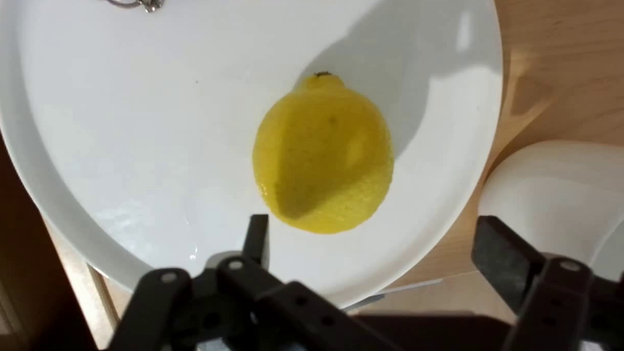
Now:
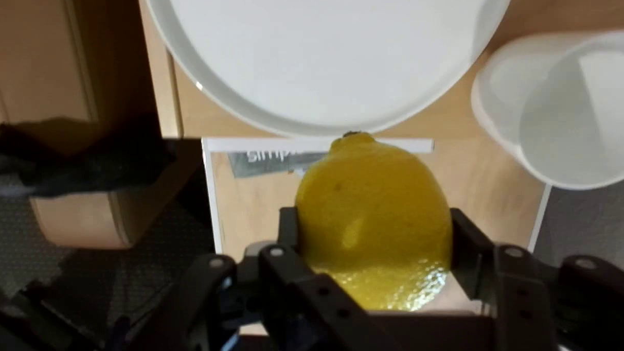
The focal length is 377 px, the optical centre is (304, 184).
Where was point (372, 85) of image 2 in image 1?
[354, 235]
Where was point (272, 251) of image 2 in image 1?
on the gripper
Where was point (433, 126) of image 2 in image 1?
[440, 264]
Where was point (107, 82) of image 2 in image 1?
[26, 273]
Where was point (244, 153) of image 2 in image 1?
hidden
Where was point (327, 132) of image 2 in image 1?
hidden
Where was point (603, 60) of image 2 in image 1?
out of view
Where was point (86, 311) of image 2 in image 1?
out of view
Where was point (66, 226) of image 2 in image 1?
out of view
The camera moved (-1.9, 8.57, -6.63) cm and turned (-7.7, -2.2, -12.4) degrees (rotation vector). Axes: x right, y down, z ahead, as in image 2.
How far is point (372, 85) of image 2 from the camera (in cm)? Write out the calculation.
Match in image 1: (354, 235)
Lens distortion: small
Corrected for the turn = (354, 235) rotated by (7.7, 2.2, 12.4) degrees = (361, 196)
Shift in y = 196 − 85 = 111 px
Pixels from centre = 196 − 184 = 12 px
Depth = (focal length × move down − pixels from centre × move ahead) ÷ shift = (377 × 8.57 − 12 × (-6.63)) ÷ 111 = (3230.89 − (-79.56)) ÷ 111 = 3310.45 ÷ 111 = 29.8 cm
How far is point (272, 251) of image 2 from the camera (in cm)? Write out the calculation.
Match in image 1: it moves with the camera, so can't triangulate
Depth by eye ≈ 12.1 cm
